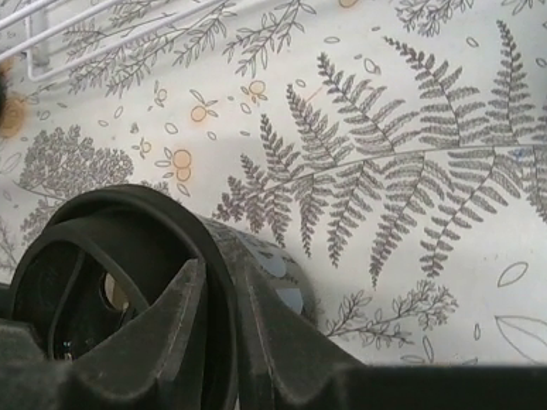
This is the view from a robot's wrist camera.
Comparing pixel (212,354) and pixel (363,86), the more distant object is pixel (363,86).
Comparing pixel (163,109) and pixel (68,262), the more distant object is pixel (163,109).
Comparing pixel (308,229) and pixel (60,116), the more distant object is pixel (60,116).
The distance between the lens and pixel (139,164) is 29.0 cm.
